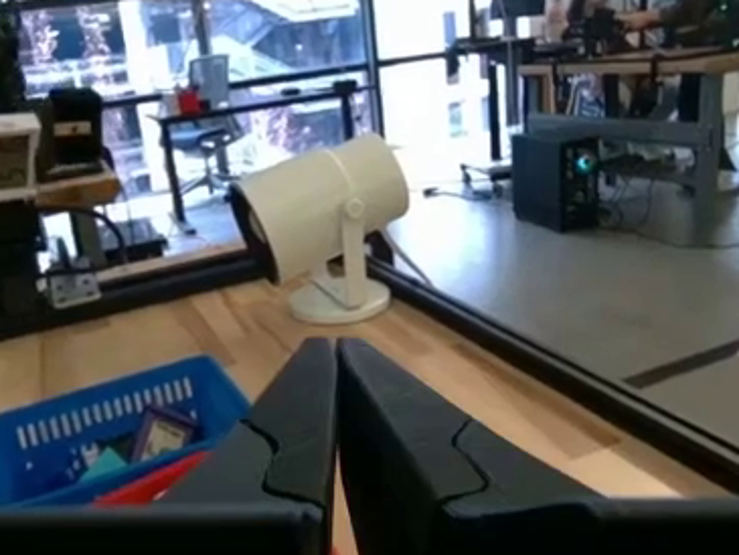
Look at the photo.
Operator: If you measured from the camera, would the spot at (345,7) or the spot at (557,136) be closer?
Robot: The spot at (557,136)
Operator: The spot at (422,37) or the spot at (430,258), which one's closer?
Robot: The spot at (430,258)
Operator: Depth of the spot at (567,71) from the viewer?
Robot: About 3.46 m
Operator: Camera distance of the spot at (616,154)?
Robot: About 3.58 m
